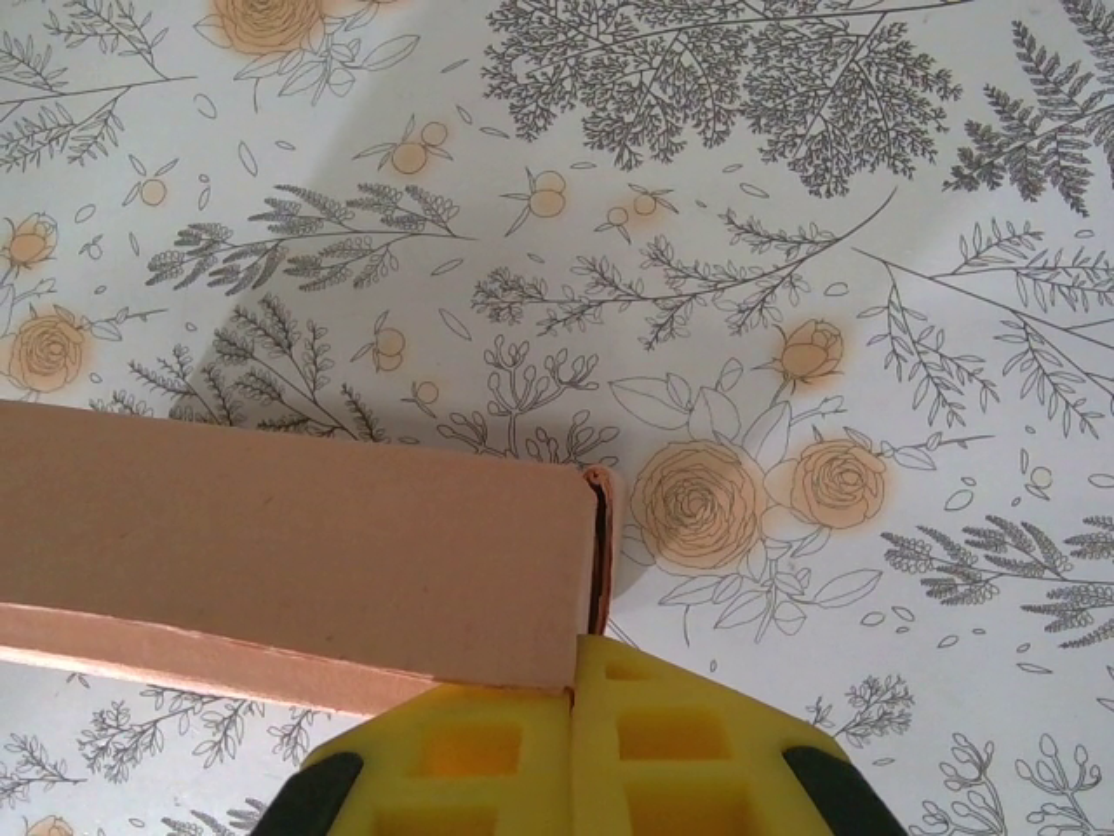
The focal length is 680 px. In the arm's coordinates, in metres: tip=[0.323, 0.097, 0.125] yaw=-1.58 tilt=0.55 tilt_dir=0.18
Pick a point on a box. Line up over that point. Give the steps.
Box: at (342, 575)
Where the gripper would land: (610, 572)
Error right in the image ≈ -0.029 m
Error up in the image ≈ 0.016 m
Image right, in the arm's axes = (cos(yaw), sin(yaw)) = (cos(-1.58), sin(-1.58)) = (-0.009, -1.000)
Image up, in the arm's axes = (-sin(yaw), cos(yaw)) = (1.000, -0.009)
Move = error right * image right + error up * image up = -0.029 * (-0.009, -1.000) + 0.016 * (1.000, -0.009) = (0.016, 0.029) m
Goal = tip + move = (0.323, 0.097) + (0.016, 0.029) = (0.339, 0.126) m
Distance to move = sqrt(0.016^2 + 0.029^2) = 0.033 m
Lined up already (within 0.02 m)? 0.033 >= 0.02, so no
